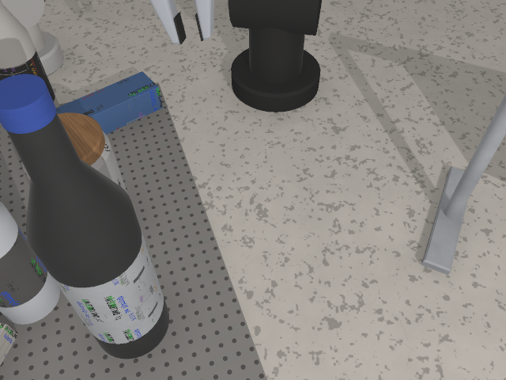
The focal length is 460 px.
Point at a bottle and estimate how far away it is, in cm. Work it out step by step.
Position in the image: (84, 227)
Edge pixels: (31, 247), (119, 185)
Apparent size = √((119 - 31)² + (247 - 185)²) = 108 px
Real size ≈ 7.2 cm
Distance = focal length × real size / apparent size = 460 × 7.2 / 108 = 30.7 cm
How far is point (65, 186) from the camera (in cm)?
28.7
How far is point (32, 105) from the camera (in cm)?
24.0
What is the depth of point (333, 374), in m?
0.446
